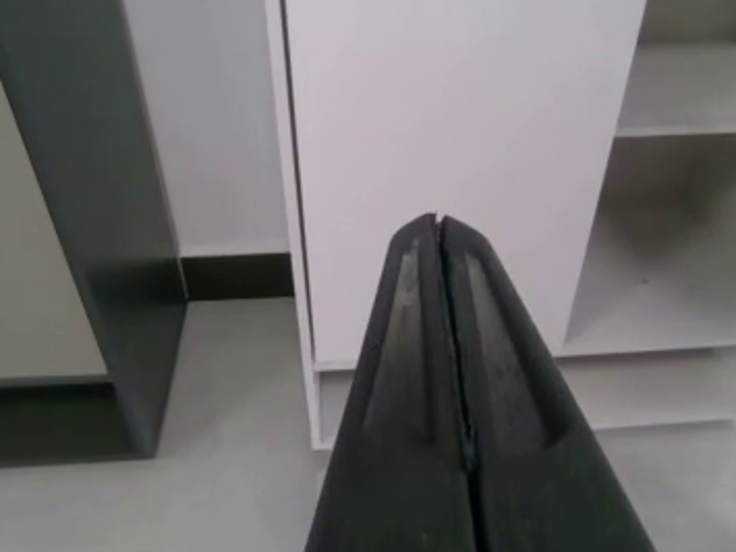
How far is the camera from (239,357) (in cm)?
59.4

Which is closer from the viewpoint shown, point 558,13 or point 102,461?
point 558,13

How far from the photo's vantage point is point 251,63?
508mm

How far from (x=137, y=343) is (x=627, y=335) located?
345 millimetres

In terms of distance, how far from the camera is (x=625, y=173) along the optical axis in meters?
0.58

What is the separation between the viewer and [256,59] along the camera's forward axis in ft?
1.66

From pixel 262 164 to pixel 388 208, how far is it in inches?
8.87

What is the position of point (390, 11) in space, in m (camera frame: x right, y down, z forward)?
(0.010, -0.119, 0.303)

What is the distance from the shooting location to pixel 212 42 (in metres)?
0.50

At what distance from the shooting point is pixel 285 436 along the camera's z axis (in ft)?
1.73

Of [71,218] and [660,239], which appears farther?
[660,239]

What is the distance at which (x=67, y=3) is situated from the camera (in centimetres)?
37.6

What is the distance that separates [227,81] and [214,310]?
8.83 inches

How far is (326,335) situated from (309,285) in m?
0.04

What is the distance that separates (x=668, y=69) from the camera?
0.46 m

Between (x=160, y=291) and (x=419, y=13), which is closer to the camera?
(x=419, y=13)

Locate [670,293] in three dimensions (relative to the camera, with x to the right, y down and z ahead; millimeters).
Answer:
(225, 13, 495)

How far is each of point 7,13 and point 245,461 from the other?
33.4 cm

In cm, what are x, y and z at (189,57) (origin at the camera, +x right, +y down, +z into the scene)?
(-13.2, -16.2, 50.1)

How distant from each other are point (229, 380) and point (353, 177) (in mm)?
279

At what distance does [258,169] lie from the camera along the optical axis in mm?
566
